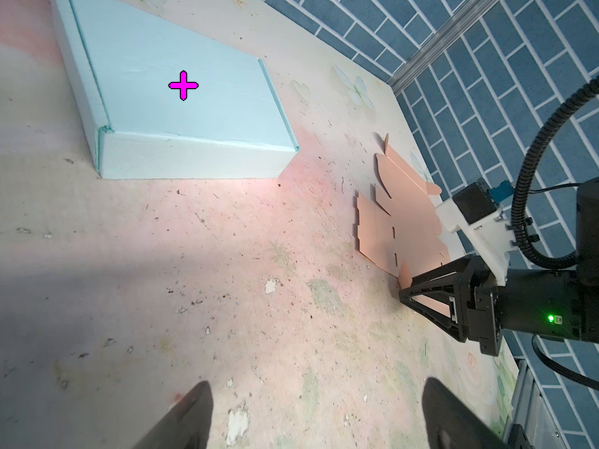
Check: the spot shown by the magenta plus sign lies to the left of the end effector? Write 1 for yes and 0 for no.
1

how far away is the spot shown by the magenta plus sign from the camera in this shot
About 18.5 cm.

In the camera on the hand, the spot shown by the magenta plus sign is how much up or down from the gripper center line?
10.3 cm up relative to the gripper axis.

